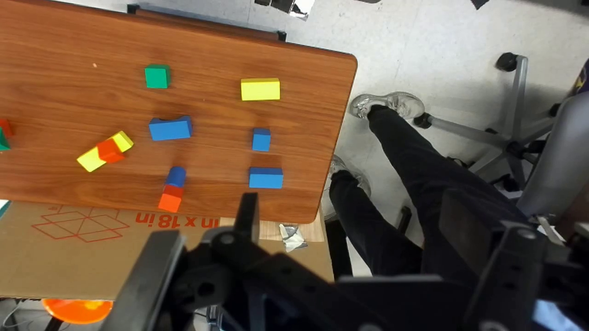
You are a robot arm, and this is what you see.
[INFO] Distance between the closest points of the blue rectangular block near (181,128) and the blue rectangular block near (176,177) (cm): 6.0 cm
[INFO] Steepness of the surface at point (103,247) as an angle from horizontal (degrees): 74°
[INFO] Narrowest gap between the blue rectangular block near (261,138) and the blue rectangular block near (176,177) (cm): 12.6 cm
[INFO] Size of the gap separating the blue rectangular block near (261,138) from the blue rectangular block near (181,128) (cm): 9.6 cm
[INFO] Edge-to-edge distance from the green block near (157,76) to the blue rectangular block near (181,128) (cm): 5.3 cm
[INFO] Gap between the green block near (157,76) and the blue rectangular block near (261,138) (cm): 14.8 cm
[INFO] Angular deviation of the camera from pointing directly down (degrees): 28°
